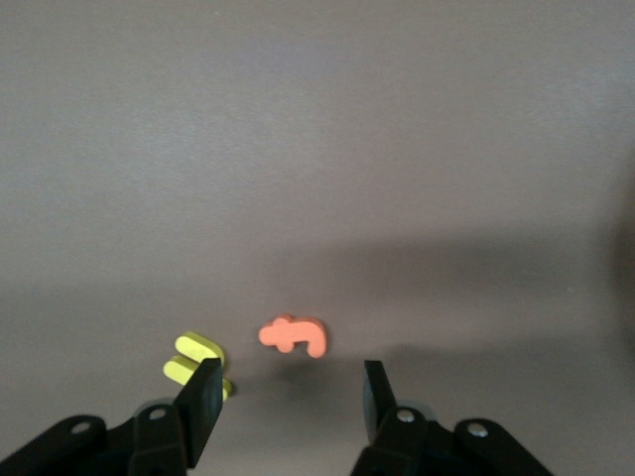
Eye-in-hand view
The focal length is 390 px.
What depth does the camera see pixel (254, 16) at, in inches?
6.9
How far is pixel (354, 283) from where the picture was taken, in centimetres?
18.3
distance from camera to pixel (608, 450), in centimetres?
18.1
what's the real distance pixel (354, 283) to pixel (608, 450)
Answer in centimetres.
14.4
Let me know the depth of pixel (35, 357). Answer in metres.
0.201
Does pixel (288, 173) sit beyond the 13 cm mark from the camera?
Yes
